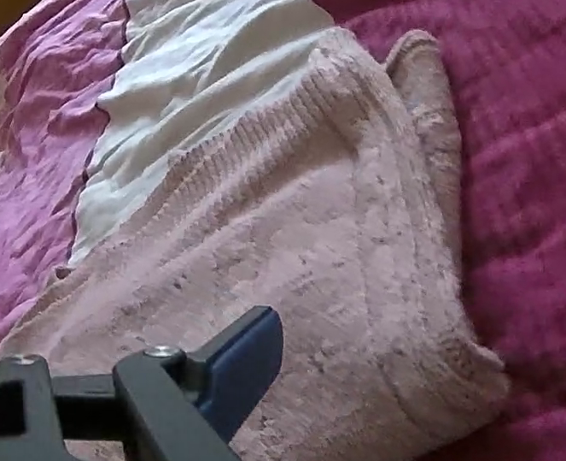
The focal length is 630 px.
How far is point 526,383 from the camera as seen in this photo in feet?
0.547

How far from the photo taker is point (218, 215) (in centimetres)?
32.7

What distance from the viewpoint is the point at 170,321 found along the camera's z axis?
0.297 meters

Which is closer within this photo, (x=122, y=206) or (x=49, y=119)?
(x=122, y=206)

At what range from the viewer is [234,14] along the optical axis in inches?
22.45

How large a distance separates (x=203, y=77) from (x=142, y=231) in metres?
0.156

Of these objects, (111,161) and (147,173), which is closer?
(147,173)

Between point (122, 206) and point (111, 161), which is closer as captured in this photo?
point (122, 206)

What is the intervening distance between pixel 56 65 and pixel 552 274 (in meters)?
0.911

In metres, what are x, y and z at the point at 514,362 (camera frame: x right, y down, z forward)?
(0.066, 0.039, 0.174)

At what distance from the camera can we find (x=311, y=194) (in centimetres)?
27.1

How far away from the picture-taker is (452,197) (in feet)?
0.729

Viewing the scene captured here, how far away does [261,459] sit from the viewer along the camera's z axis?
0.655 ft

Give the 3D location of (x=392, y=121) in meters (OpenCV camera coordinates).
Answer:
(0.044, -0.044, 0.253)

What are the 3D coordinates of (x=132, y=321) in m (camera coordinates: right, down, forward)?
(-0.080, 0.048, 0.326)

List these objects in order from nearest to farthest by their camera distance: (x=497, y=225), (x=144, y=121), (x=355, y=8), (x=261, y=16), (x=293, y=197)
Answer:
(x=497, y=225), (x=293, y=197), (x=355, y=8), (x=261, y=16), (x=144, y=121)

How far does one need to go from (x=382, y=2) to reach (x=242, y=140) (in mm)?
115

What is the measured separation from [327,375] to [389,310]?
0.029 m

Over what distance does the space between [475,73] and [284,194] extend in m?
0.100

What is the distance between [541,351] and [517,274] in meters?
0.030

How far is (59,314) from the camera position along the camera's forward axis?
1.445ft

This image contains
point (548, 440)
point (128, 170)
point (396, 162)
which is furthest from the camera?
point (128, 170)

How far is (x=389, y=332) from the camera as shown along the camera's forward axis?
0.185 meters
